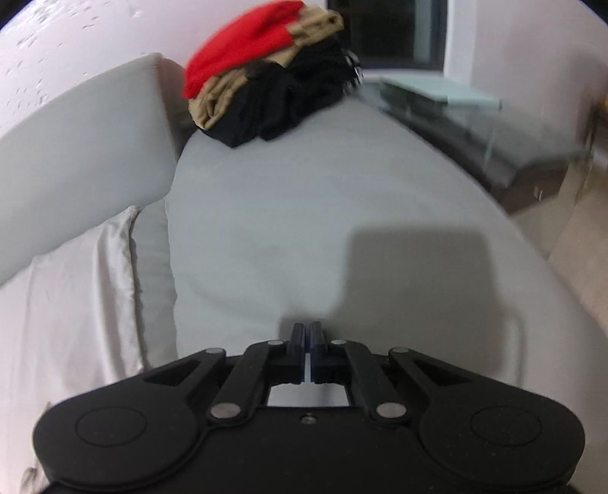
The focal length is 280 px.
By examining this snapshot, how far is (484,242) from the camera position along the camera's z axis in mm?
139

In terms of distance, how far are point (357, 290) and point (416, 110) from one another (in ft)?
1.632

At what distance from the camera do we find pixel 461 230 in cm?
14.6

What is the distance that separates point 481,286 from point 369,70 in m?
0.676

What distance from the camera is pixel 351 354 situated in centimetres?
8.9

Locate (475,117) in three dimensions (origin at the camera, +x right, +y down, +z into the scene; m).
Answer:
(0.312, -0.275, 0.412)

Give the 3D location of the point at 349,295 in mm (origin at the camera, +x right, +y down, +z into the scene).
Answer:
(20, 16, 142)

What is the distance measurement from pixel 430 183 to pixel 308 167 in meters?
0.092

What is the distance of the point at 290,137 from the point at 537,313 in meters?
0.243

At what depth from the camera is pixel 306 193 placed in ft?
0.631

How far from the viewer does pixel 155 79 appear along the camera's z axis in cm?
31.1

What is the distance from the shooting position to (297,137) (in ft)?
0.802

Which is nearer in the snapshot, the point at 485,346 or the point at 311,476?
the point at 311,476

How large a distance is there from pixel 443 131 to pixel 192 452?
50.8cm

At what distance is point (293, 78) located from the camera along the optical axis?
23.6 centimetres

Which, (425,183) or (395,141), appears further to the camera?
(395,141)

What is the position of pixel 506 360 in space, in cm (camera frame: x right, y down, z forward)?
(8.9, 4.4, 10.0)

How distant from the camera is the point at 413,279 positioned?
0.136m

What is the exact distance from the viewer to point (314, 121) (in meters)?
0.256

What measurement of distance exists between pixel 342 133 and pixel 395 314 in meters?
0.170

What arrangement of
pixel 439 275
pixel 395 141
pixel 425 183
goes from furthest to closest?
pixel 395 141
pixel 425 183
pixel 439 275

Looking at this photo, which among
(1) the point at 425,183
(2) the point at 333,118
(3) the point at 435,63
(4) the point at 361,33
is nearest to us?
(1) the point at 425,183

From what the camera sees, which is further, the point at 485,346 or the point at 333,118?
the point at 333,118
